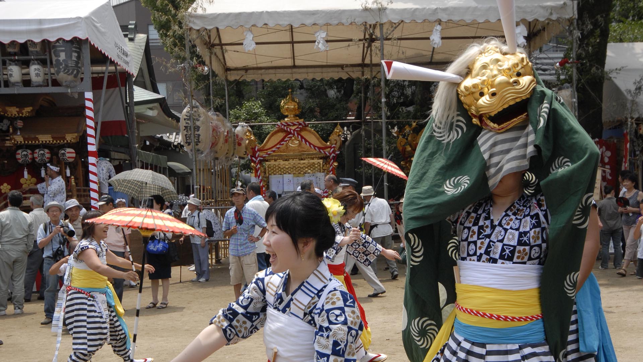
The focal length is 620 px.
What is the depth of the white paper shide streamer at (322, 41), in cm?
1039.1
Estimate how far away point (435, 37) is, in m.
10.266
